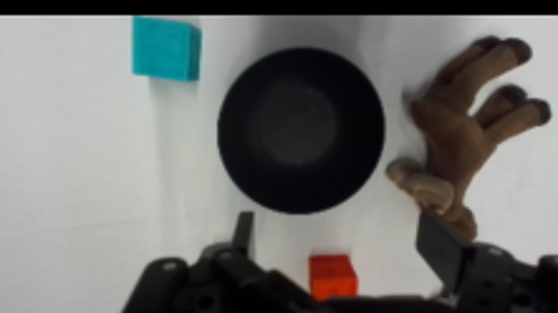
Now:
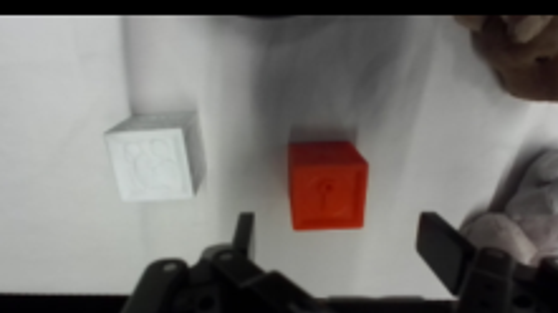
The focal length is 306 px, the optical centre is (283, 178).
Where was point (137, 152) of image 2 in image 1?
hidden
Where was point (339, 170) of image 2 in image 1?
[340, 281]
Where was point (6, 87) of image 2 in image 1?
[143, 228]
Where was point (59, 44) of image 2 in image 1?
[178, 206]
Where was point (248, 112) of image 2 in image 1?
[285, 239]
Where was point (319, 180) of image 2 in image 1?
[329, 286]
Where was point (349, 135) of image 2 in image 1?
[346, 250]
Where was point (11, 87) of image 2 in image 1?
[146, 228]
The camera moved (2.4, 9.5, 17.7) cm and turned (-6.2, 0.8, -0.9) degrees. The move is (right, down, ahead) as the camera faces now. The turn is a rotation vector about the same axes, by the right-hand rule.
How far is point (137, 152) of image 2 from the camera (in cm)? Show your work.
In image 1: hidden, so can't triangulate
Depth by eye ≈ 22.2 cm
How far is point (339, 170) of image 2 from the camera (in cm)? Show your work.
In image 1: (340, 281)
Lens distortion: small
With the camera's turn undone = (340, 281) rotated by (6.2, -0.8, 0.9) degrees = (333, 246)
Parallax in y = 246 - 170 = 76 px
Pixels from centre = 246 - 178 = 68 px
Depth = (focal length · move down - pixels from centre · move ahead) / parallax = (306 · 9.5 - 68 · 17.7) / 76 = (2907 - 1203.6) / 76 = 1703.4 / 76 = 22.4 cm
